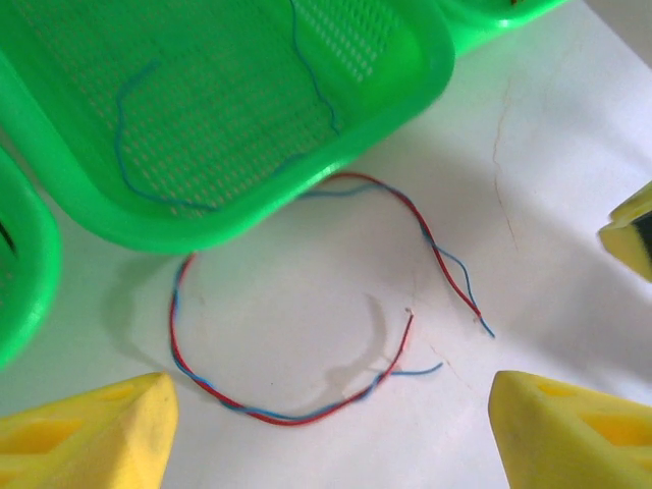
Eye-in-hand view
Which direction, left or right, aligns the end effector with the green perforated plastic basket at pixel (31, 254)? Left.
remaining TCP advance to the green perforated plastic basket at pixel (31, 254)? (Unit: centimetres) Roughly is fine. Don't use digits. Nine centimetres.
